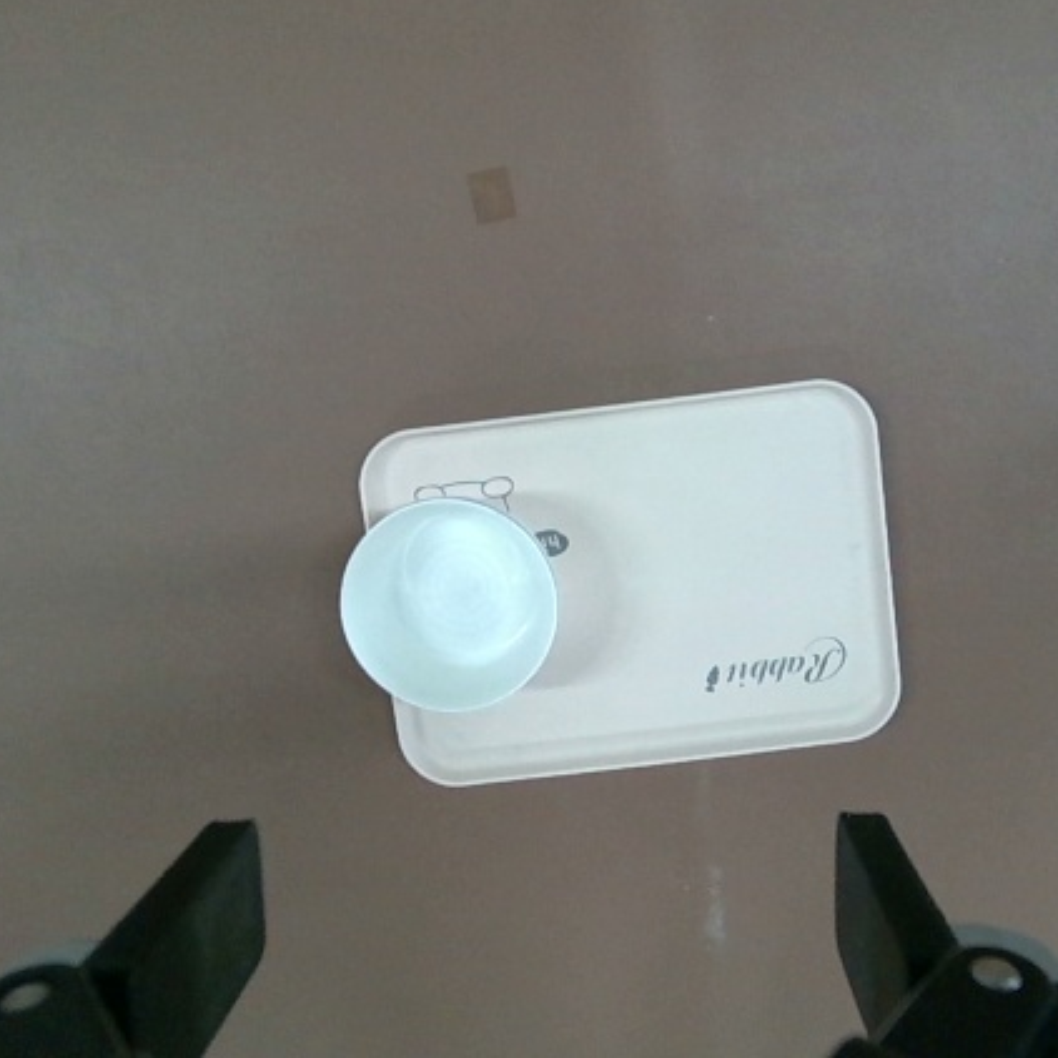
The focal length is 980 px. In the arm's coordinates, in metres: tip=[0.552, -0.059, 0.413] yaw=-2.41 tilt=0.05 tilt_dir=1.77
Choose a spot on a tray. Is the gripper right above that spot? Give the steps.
Tray: at (710, 525)
Where the gripper would land: (615, 480)
Error right in the picture ≈ 0.057 m
Error up in the picture ≈ -0.028 m
Picture right, in the arm's axes = (cos(yaw), sin(yaw)) = (cos(-2.41), sin(-2.41)) = (-0.744, -0.668)
Picture up, in the arm's axes = (-sin(yaw), cos(yaw)) = (0.668, -0.744)
Move = error right * picture right + error up * picture up = 0.057 * (-0.744, -0.668) + (-0.028) * (0.668, -0.744) = (-0.061, -0.017) m
Goal = tip + move = (0.552, -0.059) + (-0.061, -0.017) = (0.491, -0.076) m
Length of the move = sqrt((-0.061)^2 + (-0.017)^2) = 0.063 m
Lined up (within 0.02 m)? 0.063 >= 0.02, so no
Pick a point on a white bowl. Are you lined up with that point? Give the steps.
White bowl: at (447, 587)
Where the gripper would land: (615, 480)
Error right in the picture ≈ -0.099 m
Error up in the picture ≈ -0.060 m
Picture right, in the arm's axes = (cos(yaw), sin(yaw)) = (cos(-2.41), sin(-2.41)) = (-0.744, -0.668)
Picture up, in the arm's axes = (-sin(yaw), cos(yaw)) = (0.668, -0.744)
Move = error right * picture right + error up * picture up = -0.099 * (-0.744, -0.668) + (-0.060) * (0.668, -0.744) = (0.034, 0.111) m
Goal = tip + move = (0.552, -0.059) + (0.034, 0.111) = (0.586, 0.052) m
Length of the move = sqrt(0.034^2 + 0.111^2) = 0.116 m
Lined up (within 0.02 m)? 0.116 >= 0.02, so no
